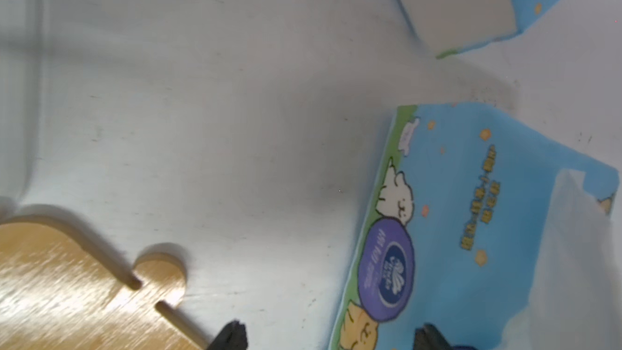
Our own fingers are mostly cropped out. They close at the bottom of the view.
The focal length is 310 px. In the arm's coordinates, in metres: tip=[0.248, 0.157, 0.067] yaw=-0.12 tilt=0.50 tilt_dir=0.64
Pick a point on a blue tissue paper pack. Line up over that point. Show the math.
Blue tissue paper pack: at (454, 223)
Where the gripper would land: (278, 256)
Error right in the image ≈ 0.051 m
Error up in the image ≈ 0.027 m
Image right, in the arm's axes = (cos(yaw), sin(yaw)) = (cos(-0.12), sin(-0.12)) = (0.993, -0.120)
Image up, in the arm's axes = (-sin(yaw), cos(yaw)) = (0.120, 0.993)
Move = error right × image right + error up × image up = 0.051 × (0.993, -0.120) + 0.027 × (0.120, 0.993) = (0.054, 0.021) m
Target = tip + move = (0.248, 0.157) + (0.054, 0.021) = (0.302, 0.178) m
Length of the move = √(0.054² + 0.021²) = 0.058 m
Lined up before the move (within 0.02 m)? 0.058 ≥ 0.02, so no
